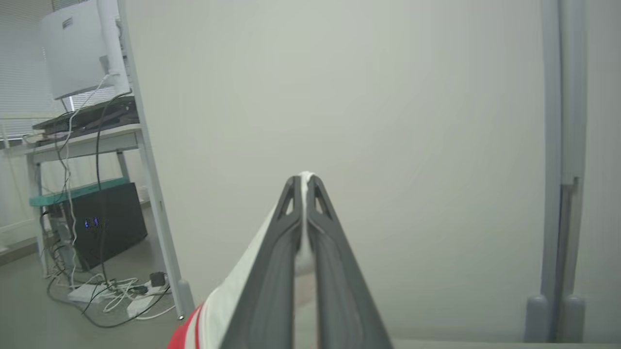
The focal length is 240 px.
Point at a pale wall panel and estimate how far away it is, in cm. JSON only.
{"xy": [364, 121], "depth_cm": 52.5}
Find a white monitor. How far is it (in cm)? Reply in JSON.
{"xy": [73, 49], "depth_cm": 79.5}
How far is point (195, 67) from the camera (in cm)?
58.9
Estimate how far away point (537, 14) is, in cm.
41.2
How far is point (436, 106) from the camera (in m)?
0.485
